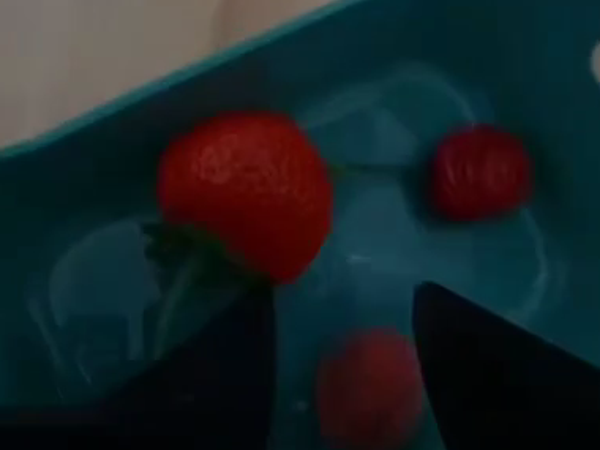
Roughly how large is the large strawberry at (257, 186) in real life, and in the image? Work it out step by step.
Real size ≈ 4.0 cm
Edges: (175, 139), (330, 228)
Size in pixels = √((330 − 175)² + (228 − 139)²) = 179 px
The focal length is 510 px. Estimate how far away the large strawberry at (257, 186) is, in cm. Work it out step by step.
Depth = focal length × real size ÷ size in pixels = 510 × 4.0 ÷ 179 = 11.4 cm
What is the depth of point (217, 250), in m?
0.113
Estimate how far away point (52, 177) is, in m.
0.115
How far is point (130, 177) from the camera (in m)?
0.127
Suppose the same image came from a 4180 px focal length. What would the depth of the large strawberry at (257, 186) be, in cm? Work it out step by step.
Depth = focal length × real size ÷ size in pixels = 4180 × 4.0 ÷ 179 = 93.4 cm
